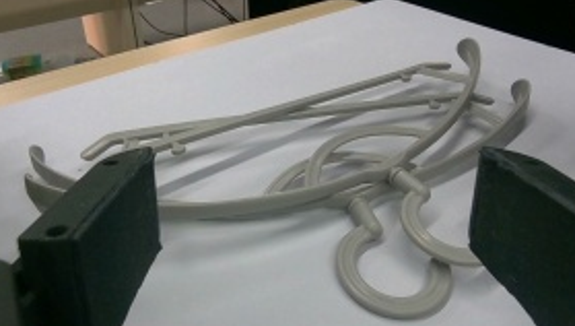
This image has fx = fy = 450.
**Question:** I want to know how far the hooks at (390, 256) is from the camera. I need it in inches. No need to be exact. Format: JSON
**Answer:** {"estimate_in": 11}

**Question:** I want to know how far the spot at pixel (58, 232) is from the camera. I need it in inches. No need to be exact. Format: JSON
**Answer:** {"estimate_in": 3}

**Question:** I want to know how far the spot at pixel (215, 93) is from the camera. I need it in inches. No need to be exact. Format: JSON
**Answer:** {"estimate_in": 17}

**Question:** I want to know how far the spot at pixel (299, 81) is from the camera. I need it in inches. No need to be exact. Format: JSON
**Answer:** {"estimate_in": 18}

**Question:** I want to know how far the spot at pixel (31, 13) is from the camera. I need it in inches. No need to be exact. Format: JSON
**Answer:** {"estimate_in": 59}

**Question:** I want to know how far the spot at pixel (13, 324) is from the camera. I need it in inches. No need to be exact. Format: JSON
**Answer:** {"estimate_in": 2}

